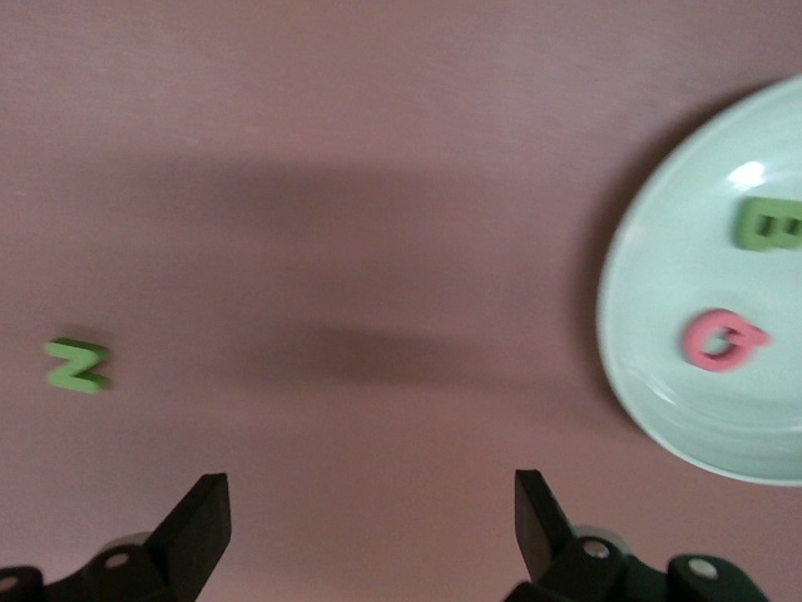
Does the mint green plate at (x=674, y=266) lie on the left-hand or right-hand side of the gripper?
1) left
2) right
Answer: 2) right
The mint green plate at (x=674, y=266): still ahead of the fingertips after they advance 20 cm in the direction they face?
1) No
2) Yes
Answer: 1) No
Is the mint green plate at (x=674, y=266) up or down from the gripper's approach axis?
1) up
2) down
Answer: 1) up
